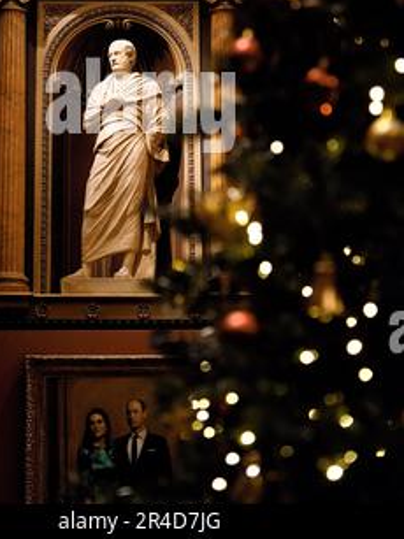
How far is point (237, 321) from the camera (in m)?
5.172
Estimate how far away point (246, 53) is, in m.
5.590
